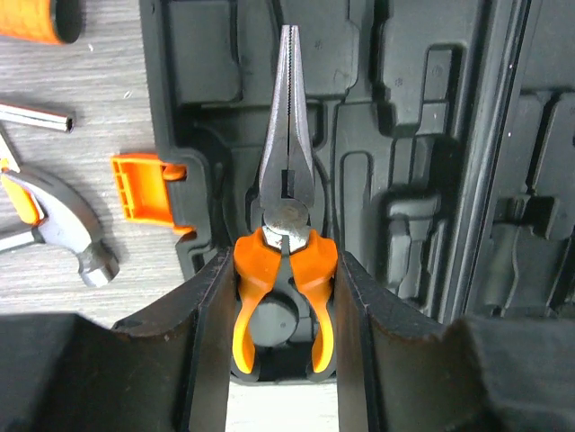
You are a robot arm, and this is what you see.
The distance between the camera and pixel (485, 215) comes out to 17.9 cm.
In this image, the depth of pixel (499, 265) is roughly 21.2 cm.
Of pixel (236, 74) and pixel (205, 330), the camera is closer to pixel (205, 330).
The distance between the camera and pixel (41, 93) comes out to 17.1 cm.
The Euclidean distance from pixel (485, 215) to pixel (41, 93) measures 23.1 cm.
From the viewpoint of this photo, pixel (27, 94) is 17.1 cm away.
The distance between the lens and pixel (472, 63) is 15.1 cm.
